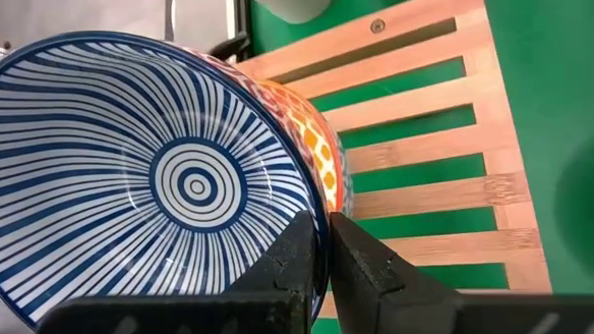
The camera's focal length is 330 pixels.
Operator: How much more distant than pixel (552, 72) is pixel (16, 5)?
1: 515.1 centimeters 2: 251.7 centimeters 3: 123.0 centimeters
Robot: 2
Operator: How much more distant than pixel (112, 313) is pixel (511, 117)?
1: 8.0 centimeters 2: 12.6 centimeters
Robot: 2
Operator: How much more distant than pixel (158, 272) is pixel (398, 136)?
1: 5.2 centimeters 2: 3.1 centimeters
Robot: 2
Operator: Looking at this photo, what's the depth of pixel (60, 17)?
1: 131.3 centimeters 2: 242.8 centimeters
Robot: 2
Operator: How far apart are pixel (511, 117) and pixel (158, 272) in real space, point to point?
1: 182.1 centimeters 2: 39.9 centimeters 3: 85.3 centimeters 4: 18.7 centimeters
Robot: 4
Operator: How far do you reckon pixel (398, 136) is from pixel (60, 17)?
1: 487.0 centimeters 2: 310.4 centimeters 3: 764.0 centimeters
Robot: 2
